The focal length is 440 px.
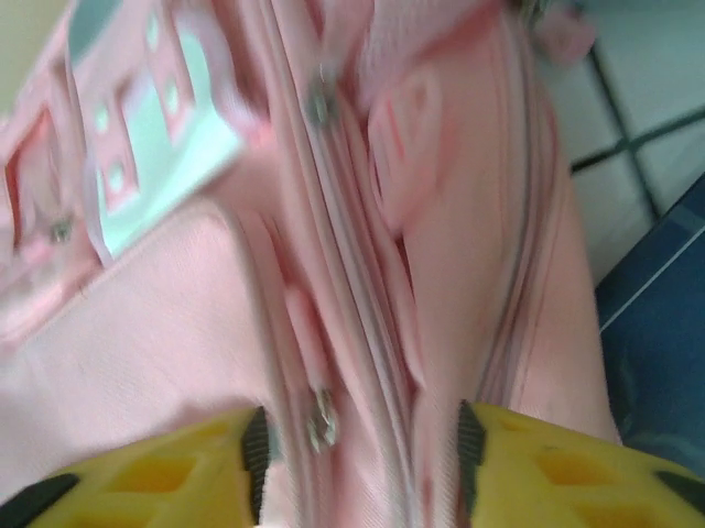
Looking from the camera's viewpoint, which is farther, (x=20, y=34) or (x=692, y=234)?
(x=20, y=34)

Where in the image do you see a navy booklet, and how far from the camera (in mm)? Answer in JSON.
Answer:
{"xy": [661, 330], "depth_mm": 134}

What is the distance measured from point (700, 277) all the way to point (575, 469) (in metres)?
0.093

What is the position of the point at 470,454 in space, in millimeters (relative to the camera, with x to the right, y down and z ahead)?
(24, 37, 86)

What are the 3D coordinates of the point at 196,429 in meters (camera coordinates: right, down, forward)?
(-0.028, 0.029, 0.079)

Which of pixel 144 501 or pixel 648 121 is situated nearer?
pixel 144 501

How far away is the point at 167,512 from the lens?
0.181ft

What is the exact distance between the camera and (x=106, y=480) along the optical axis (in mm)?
63

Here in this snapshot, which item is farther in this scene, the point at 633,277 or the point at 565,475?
the point at 633,277

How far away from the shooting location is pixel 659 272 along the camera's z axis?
0.134 m

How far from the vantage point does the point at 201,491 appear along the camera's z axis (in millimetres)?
61

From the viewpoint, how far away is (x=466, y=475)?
9.0cm

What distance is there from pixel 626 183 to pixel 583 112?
0.028m

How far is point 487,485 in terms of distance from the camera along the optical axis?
76 mm

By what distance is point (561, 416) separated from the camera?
4.77 inches

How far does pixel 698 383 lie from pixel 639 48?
105 mm

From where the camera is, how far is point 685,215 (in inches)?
5.07
